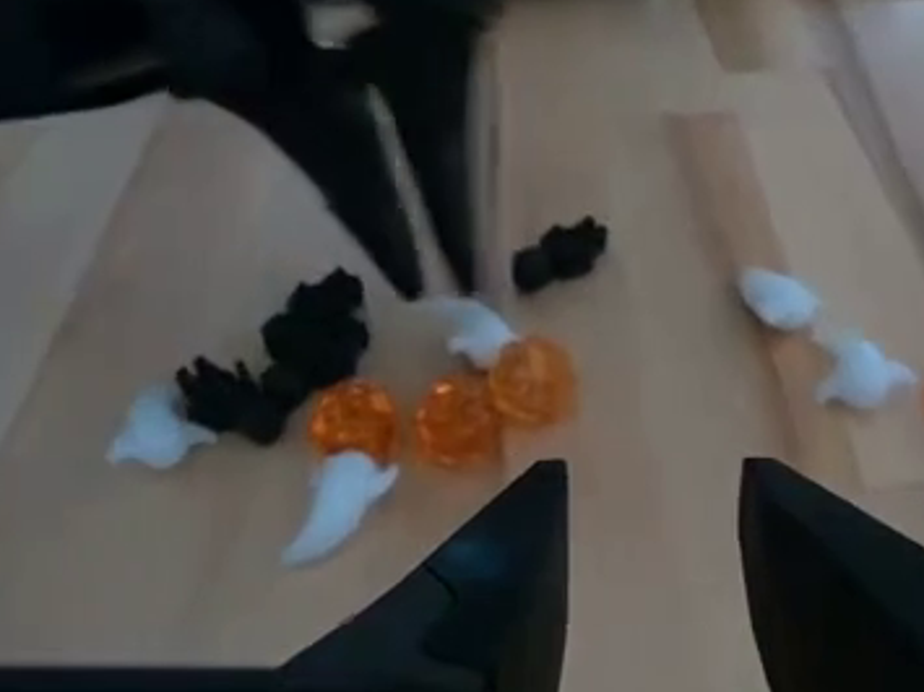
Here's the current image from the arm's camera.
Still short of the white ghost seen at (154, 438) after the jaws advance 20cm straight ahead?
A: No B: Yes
A
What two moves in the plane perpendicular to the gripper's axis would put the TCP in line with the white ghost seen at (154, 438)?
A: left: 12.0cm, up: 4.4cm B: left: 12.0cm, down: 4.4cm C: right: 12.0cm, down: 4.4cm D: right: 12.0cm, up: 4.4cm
B
